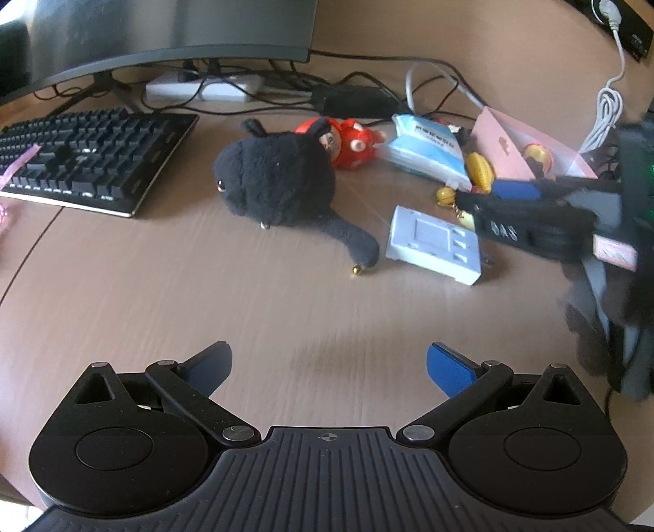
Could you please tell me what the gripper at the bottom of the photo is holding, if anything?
Nothing
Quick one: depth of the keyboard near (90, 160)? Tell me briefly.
The keyboard near (90, 160) sits about 8.3 inches away.
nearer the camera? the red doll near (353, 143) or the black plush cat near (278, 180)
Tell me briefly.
Pretty sure it's the black plush cat.
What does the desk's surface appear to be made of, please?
It appears to be wood or a wood-look laminate.
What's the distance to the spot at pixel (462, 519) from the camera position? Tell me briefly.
It's roughly 1.3 inches from the lens.
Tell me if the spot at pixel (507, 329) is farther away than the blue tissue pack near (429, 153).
No
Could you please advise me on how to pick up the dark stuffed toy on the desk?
Grip it gently around its soft body, rather than pulling on its tail or ears.
